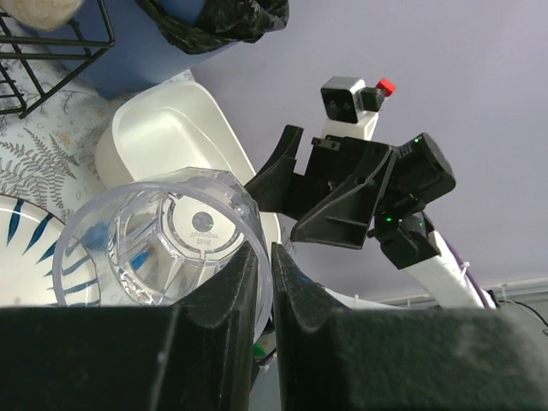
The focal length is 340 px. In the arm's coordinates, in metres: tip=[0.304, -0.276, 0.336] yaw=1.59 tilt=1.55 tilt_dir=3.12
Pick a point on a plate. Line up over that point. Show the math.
Plate: at (31, 230)
Spot straight below the gripper: (166, 279)
Offset right in the image ≈ 0.008 m, after correcting for the viewing angle (in raw pixels, the point is left of the landing spot)
Offset up in the image ≈ 0.114 m
Image right, in the arm's axes = (cos(yaw), sin(yaw)) = (cos(1.59), sin(1.59)) = (-0.019, 1.000)
Image up, in the arm's axes = (-sin(yaw), cos(yaw)) = (-1.000, -0.019)
Move = offset right × image right + offset up × image up = 0.008 × (-0.019, 1.000) + 0.114 × (-1.000, -0.019) = (-0.114, 0.006) m
Goal = tip + move = (0.304, -0.276) + (-0.114, 0.006) = (0.190, -0.270) m
Length of the move = √((-0.114)² + 0.006²) = 0.114 m
Lined up before moving (within 0.02 m)? 0.114 ≥ 0.02, so no
